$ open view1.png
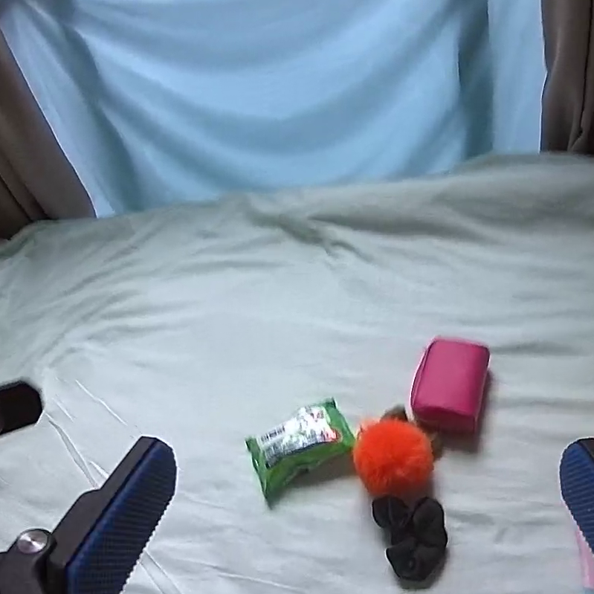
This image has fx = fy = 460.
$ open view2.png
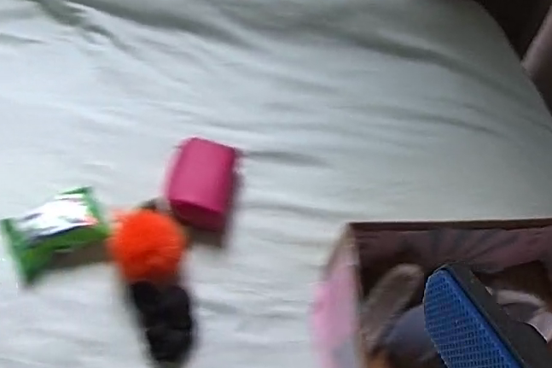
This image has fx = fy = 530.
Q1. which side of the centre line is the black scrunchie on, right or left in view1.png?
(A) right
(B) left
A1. (A)

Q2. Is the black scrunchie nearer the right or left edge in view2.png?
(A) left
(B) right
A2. (A)

